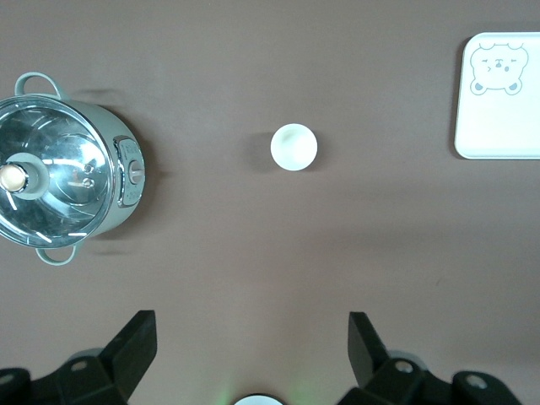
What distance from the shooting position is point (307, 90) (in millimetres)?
606

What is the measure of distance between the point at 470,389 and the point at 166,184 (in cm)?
61.8

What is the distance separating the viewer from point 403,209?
2.098 feet

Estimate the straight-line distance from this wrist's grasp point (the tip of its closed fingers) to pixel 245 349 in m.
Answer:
0.592

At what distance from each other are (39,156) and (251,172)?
0.371 m

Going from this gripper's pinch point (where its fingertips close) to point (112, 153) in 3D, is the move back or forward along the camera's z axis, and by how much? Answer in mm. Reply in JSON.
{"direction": "forward", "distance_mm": 343}

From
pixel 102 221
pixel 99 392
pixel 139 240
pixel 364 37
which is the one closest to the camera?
pixel 99 392

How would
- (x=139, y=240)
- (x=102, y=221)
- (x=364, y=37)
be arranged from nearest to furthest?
(x=102, y=221) → (x=364, y=37) → (x=139, y=240)

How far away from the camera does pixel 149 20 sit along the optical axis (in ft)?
1.939

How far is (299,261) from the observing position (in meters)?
0.663

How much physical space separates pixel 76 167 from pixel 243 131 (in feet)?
0.983

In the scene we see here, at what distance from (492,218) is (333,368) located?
1.471 feet

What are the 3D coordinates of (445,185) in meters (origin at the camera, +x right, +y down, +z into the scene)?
(0.335, -0.041, 0.629)

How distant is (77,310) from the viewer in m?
0.695

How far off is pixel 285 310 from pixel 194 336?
0.672 ft

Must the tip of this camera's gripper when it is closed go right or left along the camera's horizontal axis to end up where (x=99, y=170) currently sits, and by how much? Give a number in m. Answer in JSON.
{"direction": "left", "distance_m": 0.280}

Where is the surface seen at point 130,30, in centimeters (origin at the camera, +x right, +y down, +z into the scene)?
(-26.1, -32.2, 59.5)

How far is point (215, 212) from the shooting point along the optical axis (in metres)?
0.651

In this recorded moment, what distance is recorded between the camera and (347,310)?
679 millimetres

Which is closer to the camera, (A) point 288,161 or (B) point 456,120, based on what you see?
(A) point 288,161

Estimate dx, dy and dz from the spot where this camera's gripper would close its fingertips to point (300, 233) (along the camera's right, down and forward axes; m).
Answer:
(0.066, -0.008, 0.489)

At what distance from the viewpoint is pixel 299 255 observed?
661 millimetres

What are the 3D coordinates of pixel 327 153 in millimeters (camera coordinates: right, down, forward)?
(105, -101, 625)

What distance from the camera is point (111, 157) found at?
506 mm

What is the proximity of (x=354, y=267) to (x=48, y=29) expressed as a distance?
29.00 inches

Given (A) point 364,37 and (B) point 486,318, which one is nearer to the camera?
(A) point 364,37

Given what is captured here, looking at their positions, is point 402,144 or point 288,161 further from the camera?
point 402,144
